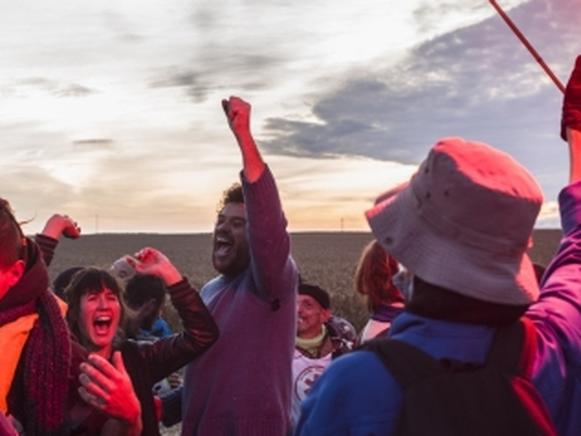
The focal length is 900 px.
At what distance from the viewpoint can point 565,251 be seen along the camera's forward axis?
8.78ft

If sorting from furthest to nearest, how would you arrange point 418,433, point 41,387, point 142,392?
1. point 142,392
2. point 41,387
3. point 418,433

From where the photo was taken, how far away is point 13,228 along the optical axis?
3.32 meters

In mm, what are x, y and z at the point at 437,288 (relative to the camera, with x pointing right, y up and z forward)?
(330, -161, 2070)

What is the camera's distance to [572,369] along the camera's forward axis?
7.37 ft

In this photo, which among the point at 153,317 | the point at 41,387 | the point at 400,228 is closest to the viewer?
the point at 400,228

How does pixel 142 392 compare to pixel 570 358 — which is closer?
pixel 570 358

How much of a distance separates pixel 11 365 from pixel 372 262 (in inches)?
84.8

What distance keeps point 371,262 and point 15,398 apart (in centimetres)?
214

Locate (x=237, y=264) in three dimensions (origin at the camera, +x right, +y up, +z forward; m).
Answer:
(-0.29, -0.25, 4.80)

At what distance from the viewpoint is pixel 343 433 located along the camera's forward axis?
6.07 feet

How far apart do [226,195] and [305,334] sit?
6.90 ft

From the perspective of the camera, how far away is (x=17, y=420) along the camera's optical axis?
129 inches

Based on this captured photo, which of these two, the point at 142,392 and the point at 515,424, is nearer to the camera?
the point at 515,424

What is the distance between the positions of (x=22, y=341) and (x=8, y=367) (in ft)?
0.37

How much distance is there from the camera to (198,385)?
4599 mm

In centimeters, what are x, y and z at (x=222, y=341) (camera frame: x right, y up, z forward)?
(-35, -64, 460)

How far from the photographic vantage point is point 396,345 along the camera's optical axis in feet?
6.30

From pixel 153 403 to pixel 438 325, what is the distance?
8.57ft

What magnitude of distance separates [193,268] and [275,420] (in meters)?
64.7

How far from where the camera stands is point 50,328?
336cm

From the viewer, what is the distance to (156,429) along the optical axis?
426 cm
